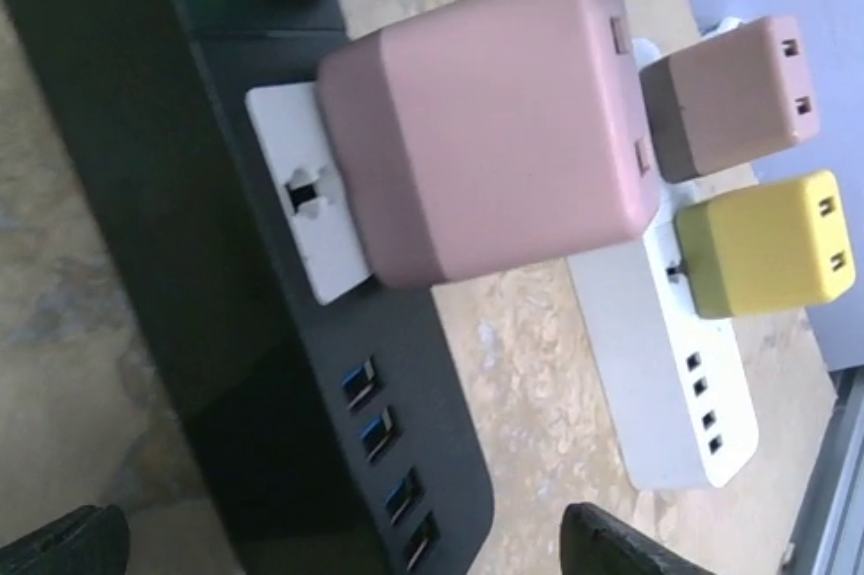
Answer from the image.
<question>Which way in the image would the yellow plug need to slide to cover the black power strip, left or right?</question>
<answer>left</answer>
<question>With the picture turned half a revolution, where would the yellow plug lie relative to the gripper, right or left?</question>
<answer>left</answer>
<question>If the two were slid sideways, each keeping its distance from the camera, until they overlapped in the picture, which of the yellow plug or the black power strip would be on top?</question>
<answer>the black power strip</answer>
